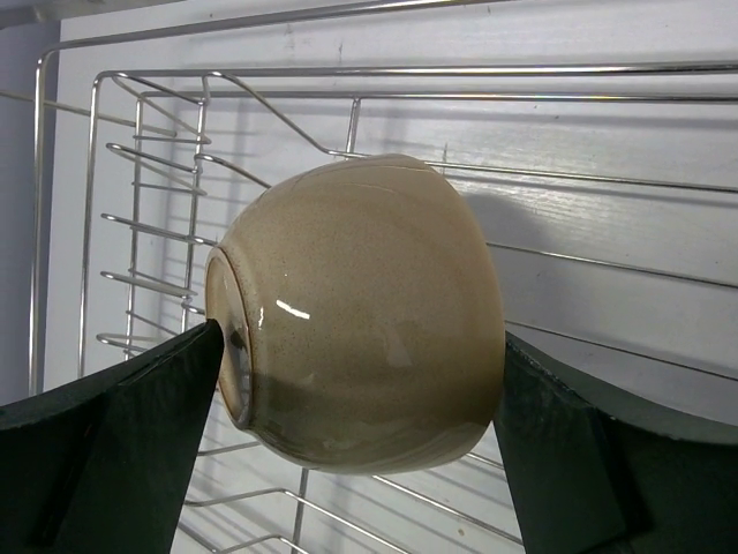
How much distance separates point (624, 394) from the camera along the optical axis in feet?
0.293

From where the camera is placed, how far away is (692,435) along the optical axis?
6.1 cm

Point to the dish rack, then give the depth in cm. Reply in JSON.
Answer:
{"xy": [460, 69], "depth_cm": 20.9}

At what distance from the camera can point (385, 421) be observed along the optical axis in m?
0.115

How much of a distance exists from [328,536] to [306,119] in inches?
9.72

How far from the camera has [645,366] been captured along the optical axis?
18.1 cm

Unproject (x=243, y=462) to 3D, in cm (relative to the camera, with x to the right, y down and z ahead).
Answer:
(-8.3, 12.2, 30.2)

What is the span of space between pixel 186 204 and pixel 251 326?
9.00 inches

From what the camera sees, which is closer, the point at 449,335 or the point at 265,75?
the point at 449,335

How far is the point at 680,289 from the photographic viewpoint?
174 mm

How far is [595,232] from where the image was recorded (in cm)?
18.7

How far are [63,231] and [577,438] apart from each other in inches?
17.73

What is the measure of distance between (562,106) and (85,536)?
21.1 cm

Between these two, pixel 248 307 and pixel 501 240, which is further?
pixel 501 240

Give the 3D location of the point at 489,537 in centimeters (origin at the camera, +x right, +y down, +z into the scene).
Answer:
(6.0, 12.6, 21.9)

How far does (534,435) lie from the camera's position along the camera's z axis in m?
0.103

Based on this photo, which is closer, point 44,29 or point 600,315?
point 600,315

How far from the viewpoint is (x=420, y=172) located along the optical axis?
13.6cm
